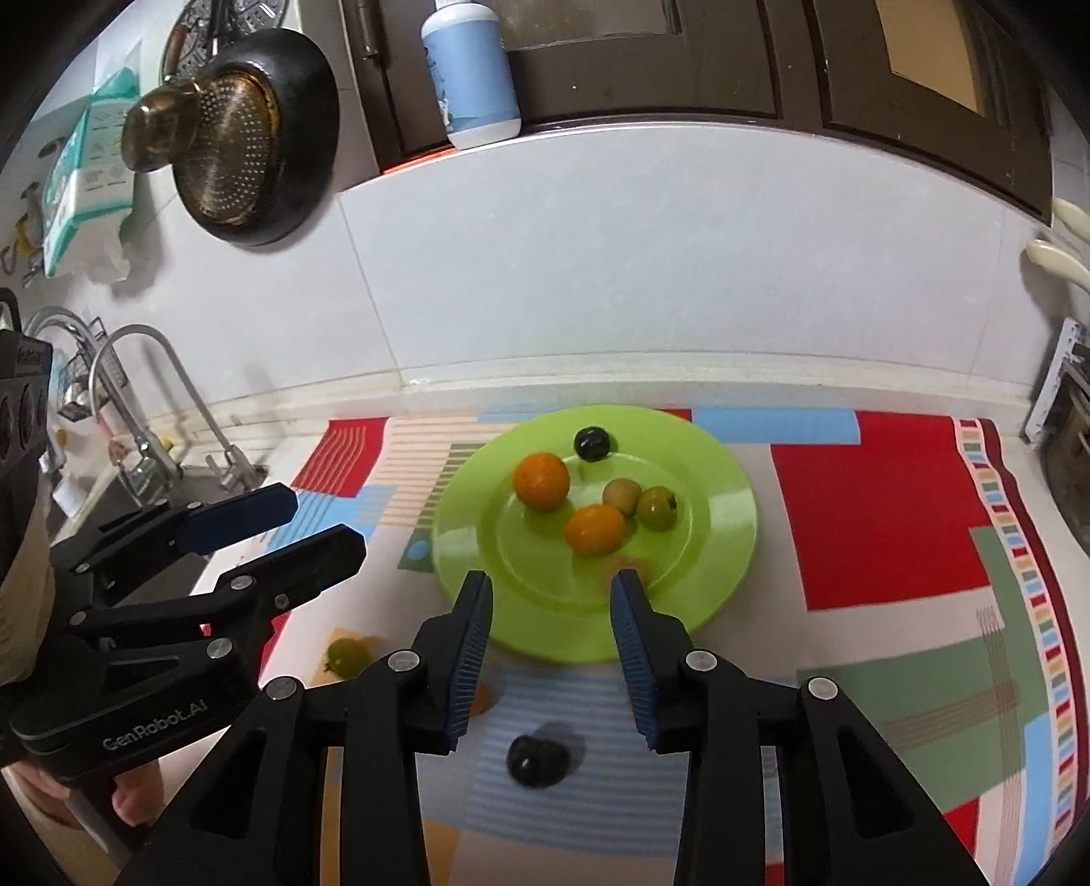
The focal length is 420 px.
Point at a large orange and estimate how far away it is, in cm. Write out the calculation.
Position in the image: (540, 481)
Edges: (513, 471), (568, 491)
Span in pixels = sqrt((568 - 513)^2 + (491 - 471)^2) = 59 px
True span: about 4.0 cm
Depth = focal length * true span / span in pixels = 420 * 4.0 / 59 = 28.5 cm
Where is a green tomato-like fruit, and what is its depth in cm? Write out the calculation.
Position in the image: (656, 508)
Edges: (656, 486), (656, 531)
Span in pixels = 531 - 486 = 45 px
True span: about 2.9 cm
Depth = focal length * true span / span in pixels = 420 * 2.9 / 45 = 27.1 cm
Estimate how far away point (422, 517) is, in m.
0.320
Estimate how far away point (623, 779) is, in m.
0.164
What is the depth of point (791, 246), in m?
0.244
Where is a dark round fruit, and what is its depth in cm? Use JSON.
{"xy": [591, 444], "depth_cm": 31.5}
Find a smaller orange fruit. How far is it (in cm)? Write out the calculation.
Position in the image: (595, 530)
Edges: (565, 538), (627, 523)
Span in pixels = sqrt((627 - 565)^2 + (538 - 523)^2) = 64 px
True span: about 3.9 cm
Depth = focal length * true span / span in pixels = 420 * 3.9 / 64 = 25.6 cm
